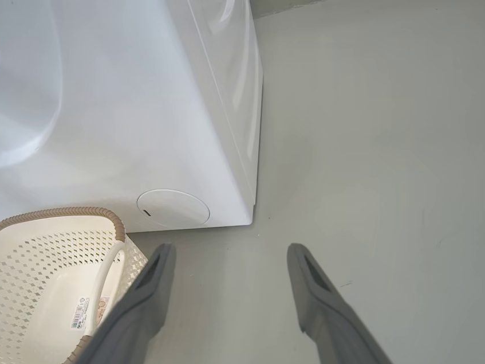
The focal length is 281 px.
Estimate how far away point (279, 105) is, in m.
0.582
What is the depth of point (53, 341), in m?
0.445
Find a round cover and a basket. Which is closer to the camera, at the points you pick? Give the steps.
Round cover: pixel (172, 207), depth ≈ 41.6 cm
Basket: pixel (28, 287), depth ≈ 47.7 cm
Depths: 41.6 < 47.7
Closer to the camera: round cover
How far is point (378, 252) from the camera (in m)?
0.368
